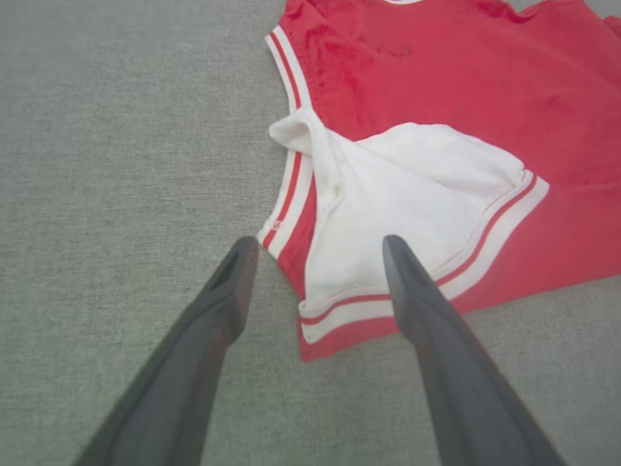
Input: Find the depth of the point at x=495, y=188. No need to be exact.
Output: approximately 17 centimetres
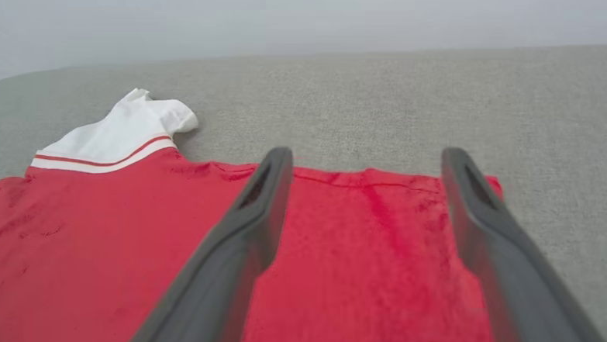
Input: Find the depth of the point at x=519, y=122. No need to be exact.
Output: approximately 30 centimetres
